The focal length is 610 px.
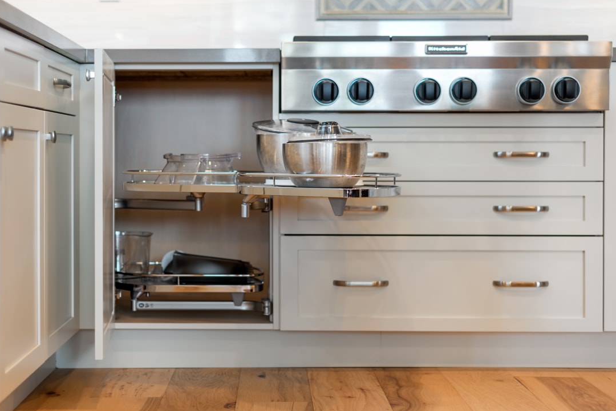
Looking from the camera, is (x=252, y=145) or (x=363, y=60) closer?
(x=363, y=60)

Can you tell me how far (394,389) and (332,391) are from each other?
17cm

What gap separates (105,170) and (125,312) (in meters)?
0.60

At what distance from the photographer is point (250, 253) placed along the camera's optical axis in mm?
2253

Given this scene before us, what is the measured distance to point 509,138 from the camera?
1.74 m

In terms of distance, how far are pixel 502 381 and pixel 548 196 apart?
0.53 m

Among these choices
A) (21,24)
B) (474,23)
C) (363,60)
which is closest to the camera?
(21,24)

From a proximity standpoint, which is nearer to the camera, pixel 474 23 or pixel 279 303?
pixel 279 303

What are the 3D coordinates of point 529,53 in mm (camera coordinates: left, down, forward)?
(-615, -422, 1701)

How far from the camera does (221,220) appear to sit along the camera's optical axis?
225cm

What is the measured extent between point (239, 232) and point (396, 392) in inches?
35.0

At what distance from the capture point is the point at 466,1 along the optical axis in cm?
219

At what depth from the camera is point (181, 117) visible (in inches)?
87.9

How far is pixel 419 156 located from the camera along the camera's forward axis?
175 cm

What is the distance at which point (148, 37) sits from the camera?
221cm

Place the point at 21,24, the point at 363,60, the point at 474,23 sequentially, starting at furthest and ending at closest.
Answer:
the point at 474,23 → the point at 363,60 → the point at 21,24

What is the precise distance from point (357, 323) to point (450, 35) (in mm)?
1118

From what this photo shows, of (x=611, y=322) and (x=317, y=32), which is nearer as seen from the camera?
(x=611, y=322)

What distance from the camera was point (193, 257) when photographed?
1915 mm

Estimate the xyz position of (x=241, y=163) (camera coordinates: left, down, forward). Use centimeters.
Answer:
(24, -15, 223)

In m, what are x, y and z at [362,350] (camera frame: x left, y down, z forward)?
(-0.16, 0.43, 1.82)

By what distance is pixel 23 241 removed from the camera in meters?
1.32

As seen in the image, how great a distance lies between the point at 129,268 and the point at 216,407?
65 cm
